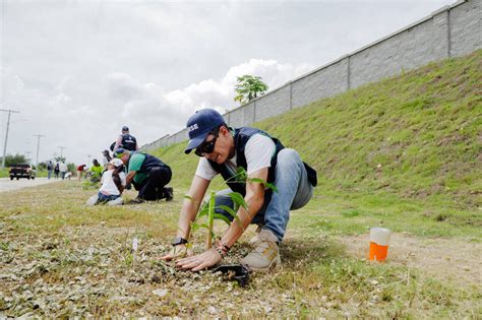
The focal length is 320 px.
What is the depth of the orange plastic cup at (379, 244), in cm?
206.1
